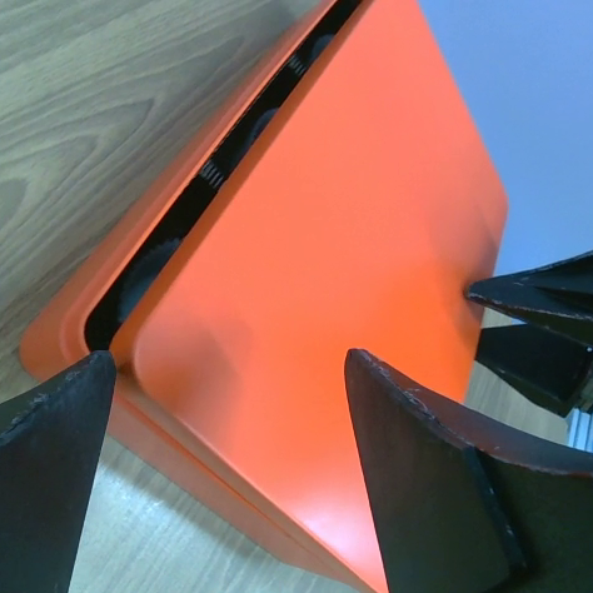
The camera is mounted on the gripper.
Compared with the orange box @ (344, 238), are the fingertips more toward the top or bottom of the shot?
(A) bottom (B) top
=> A
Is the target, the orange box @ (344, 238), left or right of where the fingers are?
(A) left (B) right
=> B
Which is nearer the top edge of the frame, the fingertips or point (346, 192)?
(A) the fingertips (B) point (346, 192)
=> B
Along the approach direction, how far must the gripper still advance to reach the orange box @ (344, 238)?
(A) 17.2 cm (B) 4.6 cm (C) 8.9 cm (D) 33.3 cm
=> C
